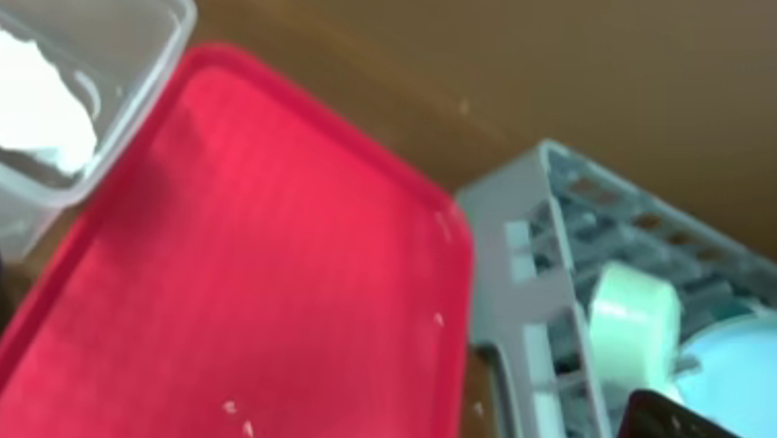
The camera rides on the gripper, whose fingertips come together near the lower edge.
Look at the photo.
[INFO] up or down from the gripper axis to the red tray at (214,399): down
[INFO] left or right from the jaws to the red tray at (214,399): left
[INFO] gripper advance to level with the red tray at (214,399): 235 mm
